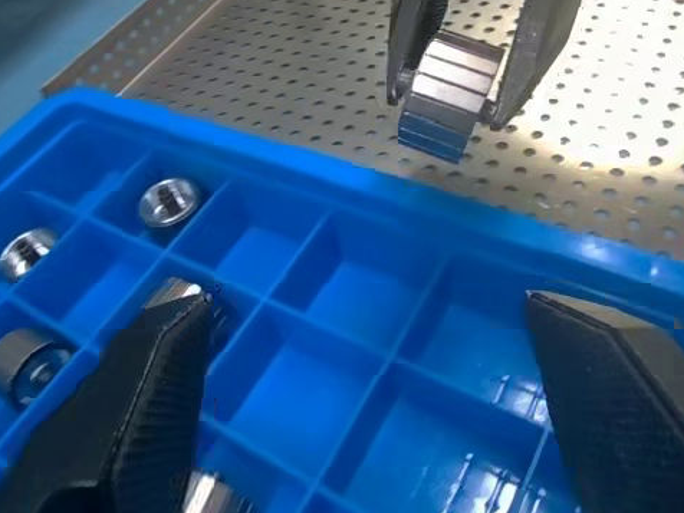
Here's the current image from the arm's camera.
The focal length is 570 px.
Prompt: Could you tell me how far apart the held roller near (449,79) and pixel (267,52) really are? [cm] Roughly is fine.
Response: 27 centimeters

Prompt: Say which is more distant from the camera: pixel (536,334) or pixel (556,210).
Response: Pixel (556,210)

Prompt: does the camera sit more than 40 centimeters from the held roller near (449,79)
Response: No

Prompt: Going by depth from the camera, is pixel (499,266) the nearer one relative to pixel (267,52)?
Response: Yes

